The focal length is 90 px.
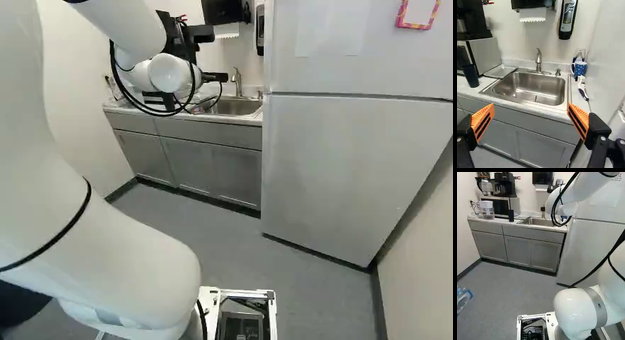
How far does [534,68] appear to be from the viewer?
1.052 meters

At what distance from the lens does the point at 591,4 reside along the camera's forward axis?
714 millimetres

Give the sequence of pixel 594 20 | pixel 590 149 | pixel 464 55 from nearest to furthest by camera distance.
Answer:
pixel 590 149 → pixel 464 55 → pixel 594 20

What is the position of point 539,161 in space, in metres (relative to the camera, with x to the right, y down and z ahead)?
(-0.017, 0.677, 0.800)

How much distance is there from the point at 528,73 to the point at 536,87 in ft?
0.555

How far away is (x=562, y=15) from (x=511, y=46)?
22.76 inches

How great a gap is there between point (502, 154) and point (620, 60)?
4.127 feet

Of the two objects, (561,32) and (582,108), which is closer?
(582,108)

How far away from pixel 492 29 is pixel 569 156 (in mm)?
1339

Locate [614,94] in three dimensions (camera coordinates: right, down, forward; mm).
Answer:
(245, 34, 338)

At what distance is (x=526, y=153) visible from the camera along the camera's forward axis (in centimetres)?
79.1

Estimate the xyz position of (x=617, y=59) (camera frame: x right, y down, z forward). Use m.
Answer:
(0.270, -0.087, 0.362)

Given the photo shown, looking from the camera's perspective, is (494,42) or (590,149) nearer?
(590,149)

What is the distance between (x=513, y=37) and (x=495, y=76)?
0.463 m

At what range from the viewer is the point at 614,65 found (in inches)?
14.84

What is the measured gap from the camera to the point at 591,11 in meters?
0.733

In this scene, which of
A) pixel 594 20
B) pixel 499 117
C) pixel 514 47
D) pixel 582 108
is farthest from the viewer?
pixel 514 47

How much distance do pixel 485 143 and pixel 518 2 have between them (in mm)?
1321

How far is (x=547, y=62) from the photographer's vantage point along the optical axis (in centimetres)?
98.8

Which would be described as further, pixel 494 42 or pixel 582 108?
pixel 494 42

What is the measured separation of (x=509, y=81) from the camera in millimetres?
896

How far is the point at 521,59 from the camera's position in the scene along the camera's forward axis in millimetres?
1040

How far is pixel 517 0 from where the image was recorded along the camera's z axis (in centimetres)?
62.0
